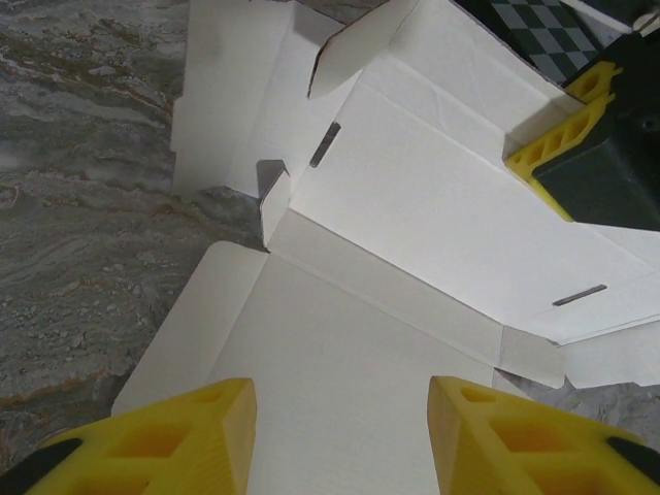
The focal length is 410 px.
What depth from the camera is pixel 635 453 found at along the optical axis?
0.059 meters

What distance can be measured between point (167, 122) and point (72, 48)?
0.081 m

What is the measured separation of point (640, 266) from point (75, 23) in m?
0.406

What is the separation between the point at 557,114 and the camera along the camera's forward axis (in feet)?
0.539

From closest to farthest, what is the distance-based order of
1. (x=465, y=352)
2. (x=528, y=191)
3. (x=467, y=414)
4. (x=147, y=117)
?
1. (x=467, y=414)
2. (x=528, y=191)
3. (x=147, y=117)
4. (x=465, y=352)

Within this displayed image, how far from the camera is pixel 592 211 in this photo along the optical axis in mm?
167

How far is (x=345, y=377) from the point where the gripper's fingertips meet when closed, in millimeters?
170

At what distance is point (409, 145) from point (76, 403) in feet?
0.699

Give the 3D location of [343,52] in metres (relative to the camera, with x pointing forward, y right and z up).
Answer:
(0.142, 0.003, 0.069)

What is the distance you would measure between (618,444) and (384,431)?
20.8cm

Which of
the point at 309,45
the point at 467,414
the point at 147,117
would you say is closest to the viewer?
the point at 467,414

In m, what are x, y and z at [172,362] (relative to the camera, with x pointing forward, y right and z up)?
(0.221, -0.089, -0.063)

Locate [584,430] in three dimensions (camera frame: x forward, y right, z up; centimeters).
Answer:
(6.5, 4.0, -3.0)

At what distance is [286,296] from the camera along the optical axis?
0.263 meters

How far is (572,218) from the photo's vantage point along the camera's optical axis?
177 millimetres

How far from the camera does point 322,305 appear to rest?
0.886 feet

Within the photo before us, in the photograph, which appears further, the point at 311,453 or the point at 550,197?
the point at 311,453

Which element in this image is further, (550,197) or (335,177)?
(335,177)

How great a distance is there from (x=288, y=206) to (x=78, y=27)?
197mm

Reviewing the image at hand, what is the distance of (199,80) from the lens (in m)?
0.196

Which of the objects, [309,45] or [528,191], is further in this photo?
[528,191]

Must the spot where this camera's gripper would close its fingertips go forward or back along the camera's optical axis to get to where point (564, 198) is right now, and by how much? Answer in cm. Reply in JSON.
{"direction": "forward", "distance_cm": 7.5}

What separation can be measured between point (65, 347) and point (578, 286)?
0.305 meters

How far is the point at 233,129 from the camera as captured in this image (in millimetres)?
233

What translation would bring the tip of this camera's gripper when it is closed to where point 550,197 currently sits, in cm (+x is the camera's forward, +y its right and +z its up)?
(7.9, 9.1, 5.7)

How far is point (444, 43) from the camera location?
159mm

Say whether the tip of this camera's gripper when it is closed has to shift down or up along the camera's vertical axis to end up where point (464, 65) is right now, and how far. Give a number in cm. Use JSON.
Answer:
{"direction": "up", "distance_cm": 11.0}
